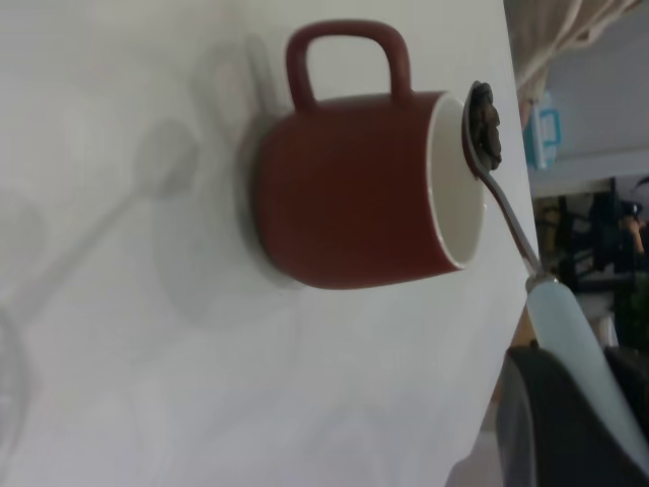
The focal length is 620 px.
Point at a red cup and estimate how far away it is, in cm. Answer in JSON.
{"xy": [370, 195], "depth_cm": 24.8}
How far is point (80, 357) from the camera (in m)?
0.20
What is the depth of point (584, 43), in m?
1.00
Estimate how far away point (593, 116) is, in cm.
131.2
